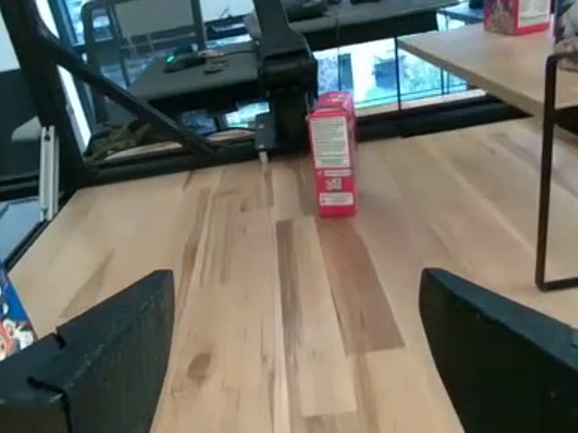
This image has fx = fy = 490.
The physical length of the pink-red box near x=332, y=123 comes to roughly 5.3 inches.
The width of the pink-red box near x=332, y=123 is 1.8 inches.
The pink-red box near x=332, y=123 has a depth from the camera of 19.6 inches.
